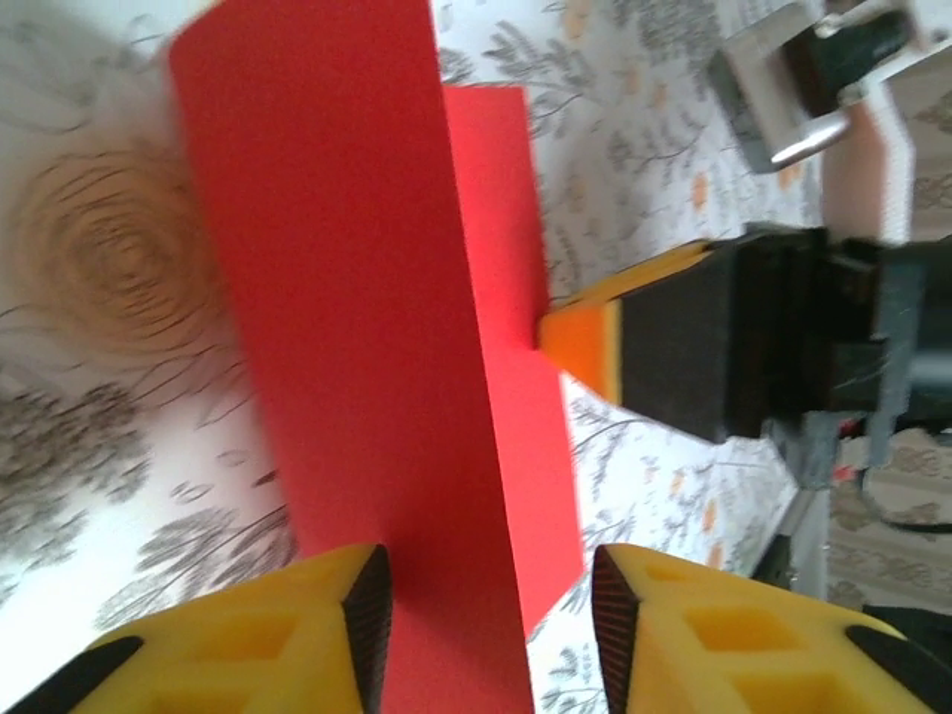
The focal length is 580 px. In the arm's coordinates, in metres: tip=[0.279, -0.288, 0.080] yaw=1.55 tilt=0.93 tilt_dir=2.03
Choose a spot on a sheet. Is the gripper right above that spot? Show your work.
Sheet: at (140, 497)
Spot straight below the gripper: (462, 559)
Error right in the picture: about -0.029 m
Error up in the picture: about 0.006 m
Picture right, in the arm's axes = (cos(yaw), sin(yaw)) = (cos(1.55), sin(1.55)) = (0.021, 1.000)
Picture up, in the arm's axes = (-sin(yaw), cos(yaw)) = (-1.000, 0.021)
Move = error right * picture right + error up * picture up = -0.029 * (0.021, 1.000) + 0.006 * (-1.000, 0.021) = (-0.007, -0.029) m
Target = tip + move = (0.279, -0.288) + (-0.007, -0.029) = (0.272, -0.317) m
Length of the move = sqrt((-0.007)^2 + (-0.029)^2) = 0.030 m
Lined up (within 0.02 m)? 0.030 >= 0.02, so no
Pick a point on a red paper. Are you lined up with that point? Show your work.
Red paper: at (381, 264)
Spot straight below the gripper: (462, 559)
Error right in the picture: about -0.013 m
Error up in the picture: about 0.049 m
Picture right, in the arm's axes = (cos(yaw), sin(yaw)) = (cos(1.55), sin(1.55)) = (0.021, 1.000)
Picture up, in the arm's axes = (-sin(yaw), cos(yaw)) = (-1.000, 0.021)
Move = error right * picture right + error up * picture up = -0.013 * (0.021, 1.000) + 0.049 * (-1.000, 0.021) = (-0.049, -0.012) m
Target = tip + move = (0.279, -0.288) + (-0.049, -0.012) = (0.230, -0.300) m
Length of the move = sqrt((-0.049)^2 + (-0.012)^2) = 0.050 m
Lined up (within 0.02 m)? 0.050 >= 0.02, so no
